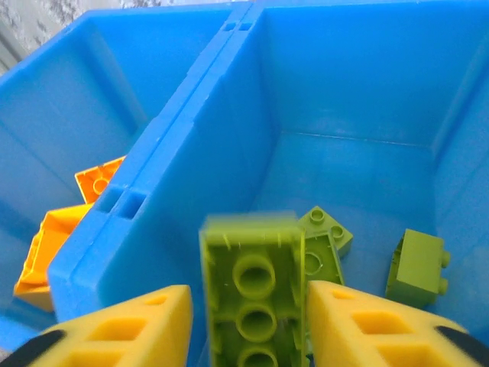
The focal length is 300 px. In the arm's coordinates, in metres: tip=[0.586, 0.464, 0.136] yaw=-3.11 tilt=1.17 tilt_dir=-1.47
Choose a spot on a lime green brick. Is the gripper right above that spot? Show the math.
Lime green brick: pixel (252, 285)
Where the gripper would land: (248, 296)
Gap right in the picture ≈ 0.002 m
Gap up in the picture ≈ 0.003 m
Picture right, in the arm's axes = (cos(yaw), sin(yaw)) = (cos(-3.11), sin(-3.11)) = (-1.000, -0.032)
Picture up, in the arm's axes = (-sin(yaw), cos(yaw)) = (0.032, -1.000)
Move = gap right * picture right + gap up * picture up = 0.002 * (-1.000, -0.032) + 0.003 * (0.032, -1.000) = (-0.002, -0.003) m
Goal = tip + move = (0.586, 0.464) + (-0.002, -0.003) = (0.584, 0.461) m
Length of the move = sqrt((-0.002)^2 + (-0.003)^2) = 0.004 m
Lined up (within 0.02 m)? 0.004 < 0.02, so yes
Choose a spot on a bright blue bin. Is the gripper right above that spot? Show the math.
Bright blue bin: pixel (176, 121)
Where the gripper would land: (248, 296)
Gap right in the picture ≈ -0.029 m
Gap up in the picture ≈ 0.077 m
Picture right, in the arm's axes = (cos(yaw), sin(yaw)) = (cos(-3.11), sin(-3.11)) = (-1.000, -0.032)
Picture up, in the arm's axes = (-sin(yaw), cos(yaw)) = (0.032, -1.000)
Move = gap right * picture right + gap up * picture up = -0.029 * (-1.000, -0.032) + 0.077 * (0.032, -1.000) = (0.031, -0.076) m
Goal = tip + move = (0.586, 0.464) + (0.031, -0.076) = (0.617, 0.388) m
Length of the move = sqrt(0.031^2 + (-0.076)^2) = 0.082 m
Lined up (within 0.02 m)? 0.082 >= 0.02, so no
